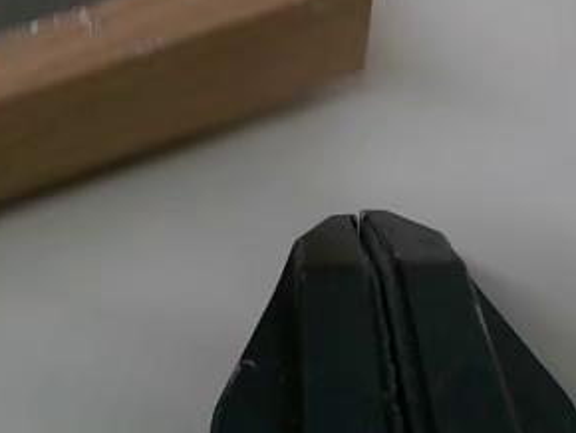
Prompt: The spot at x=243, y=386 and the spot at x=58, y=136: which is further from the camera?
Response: The spot at x=58, y=136 is the farther one.

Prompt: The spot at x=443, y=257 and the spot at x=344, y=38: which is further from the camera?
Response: The spot at x=344, y=38 is the farther one.

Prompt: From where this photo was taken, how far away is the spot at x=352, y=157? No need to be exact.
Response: It's about 11 centimeters away.

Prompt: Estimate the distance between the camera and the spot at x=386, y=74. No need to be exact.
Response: The spot at x=386, y=74 sits about 11 centimeters away.

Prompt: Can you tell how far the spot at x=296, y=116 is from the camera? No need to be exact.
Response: 11 centimeters from the camera.

